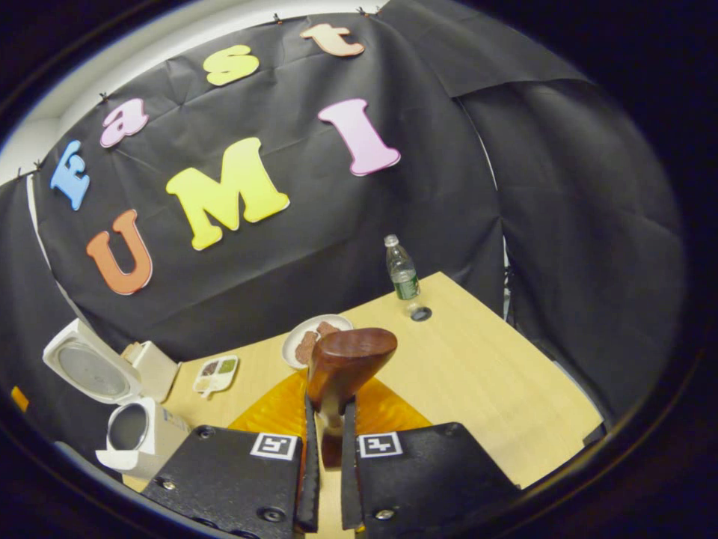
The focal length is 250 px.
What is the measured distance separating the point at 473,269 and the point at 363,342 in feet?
3.233

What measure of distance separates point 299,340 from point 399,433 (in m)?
0.615

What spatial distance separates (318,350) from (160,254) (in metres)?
0.866

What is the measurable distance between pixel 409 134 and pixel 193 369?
4.019 feet

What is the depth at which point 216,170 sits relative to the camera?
24.59 inches

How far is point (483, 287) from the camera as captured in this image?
38.39 inches

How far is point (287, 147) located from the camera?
2.178ft

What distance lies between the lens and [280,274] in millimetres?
751

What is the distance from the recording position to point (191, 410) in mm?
435

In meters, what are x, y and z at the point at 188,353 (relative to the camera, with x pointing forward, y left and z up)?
(0.719, 0.660, -0.380)

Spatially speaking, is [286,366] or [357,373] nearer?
[357,373]

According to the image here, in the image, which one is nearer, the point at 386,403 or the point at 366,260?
the point at 386,403

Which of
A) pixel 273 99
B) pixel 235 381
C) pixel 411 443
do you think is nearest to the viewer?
pixel 411 443

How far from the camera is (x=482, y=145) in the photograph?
0.769m

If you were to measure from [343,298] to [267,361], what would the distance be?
355 millimetres

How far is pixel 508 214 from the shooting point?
2.641 feet

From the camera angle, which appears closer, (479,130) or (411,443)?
(411,443)

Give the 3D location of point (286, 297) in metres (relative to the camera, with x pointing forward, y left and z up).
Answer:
(0.777, 0.243, -0.107)

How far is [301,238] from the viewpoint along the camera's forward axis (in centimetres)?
74.0

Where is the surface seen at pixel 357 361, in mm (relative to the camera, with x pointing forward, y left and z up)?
(75, 0, -35)

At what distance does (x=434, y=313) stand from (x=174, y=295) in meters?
0.842

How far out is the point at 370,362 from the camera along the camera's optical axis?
7.7 centimetres

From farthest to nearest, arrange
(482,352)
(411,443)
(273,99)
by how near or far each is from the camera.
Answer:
(273,99)
(482,352)
(411,443)
